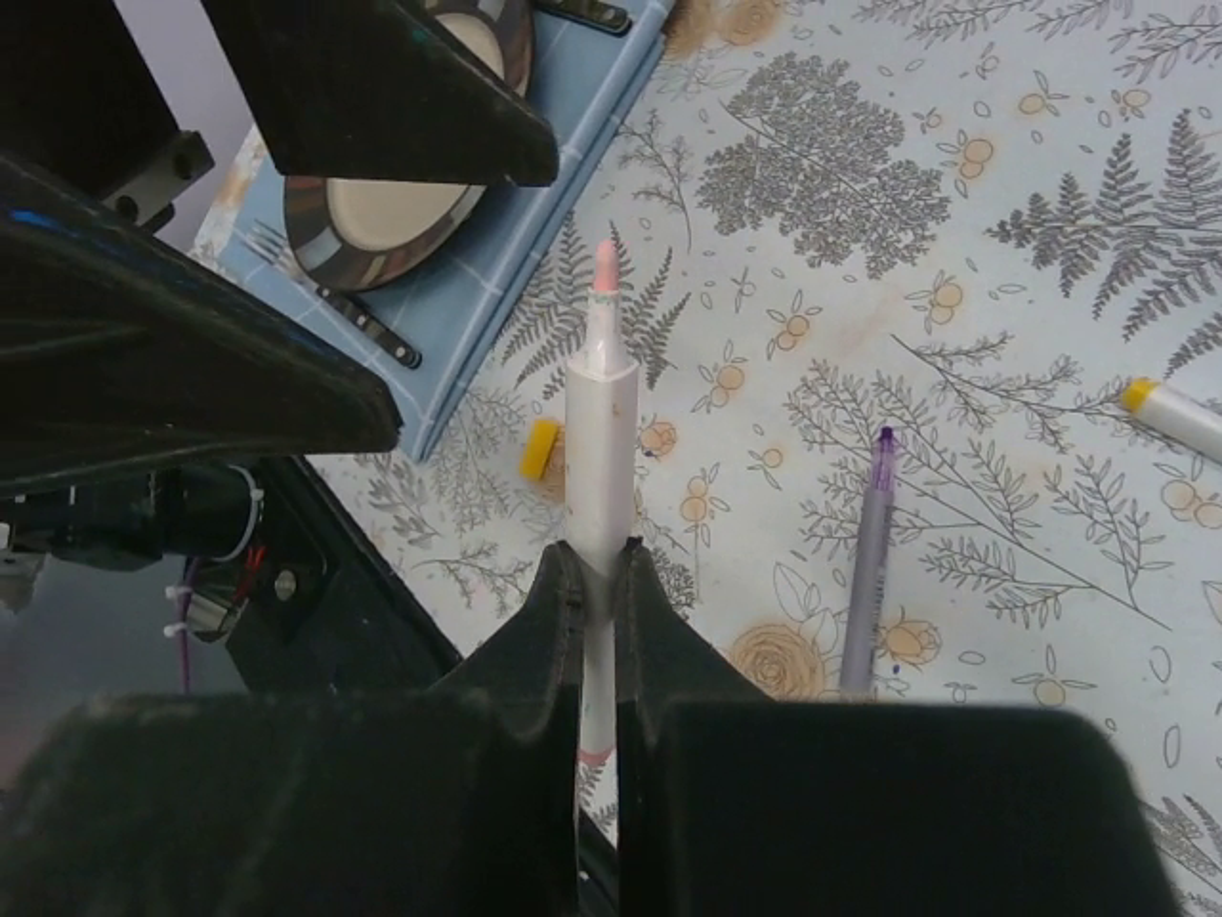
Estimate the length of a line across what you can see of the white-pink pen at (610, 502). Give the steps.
Actual size ≈ 1.2 cm
Edge pixels: (566, 501), (635, 503)
Size in pixels = sqrt((635 - 566)^2 + (503 - 501)^2) = 69 px
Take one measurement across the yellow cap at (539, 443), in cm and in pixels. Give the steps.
Actual size ≈ 3.2 cm
Edge pixels: (527, 478), (549, 419)
Size in pixels = sqrt((549 - 527)^2 + (478 - 419)^2) = 63 px
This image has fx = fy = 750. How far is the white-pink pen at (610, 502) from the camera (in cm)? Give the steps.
Depth = focal length * actual size / size in pixels = 750 * 1.2 / 69 = 13.0 cm
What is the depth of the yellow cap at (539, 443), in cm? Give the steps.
Depth = focal length * actual size / size in pixels = 750 * 3.2 / 63 = 38.1 cm
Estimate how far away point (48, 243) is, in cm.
9.4
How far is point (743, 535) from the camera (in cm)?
32.0
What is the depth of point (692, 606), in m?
0.327
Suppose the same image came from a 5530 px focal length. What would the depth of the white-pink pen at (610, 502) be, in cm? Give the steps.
Depth = focal length * actual size / size in pixels = 5530 * 1.2 / 69 = 96.2 cm
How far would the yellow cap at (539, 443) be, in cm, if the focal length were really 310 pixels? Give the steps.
Depth = focal length * actual size / size in pixels = 310 * 3.2 / 63 = 15.7 cm
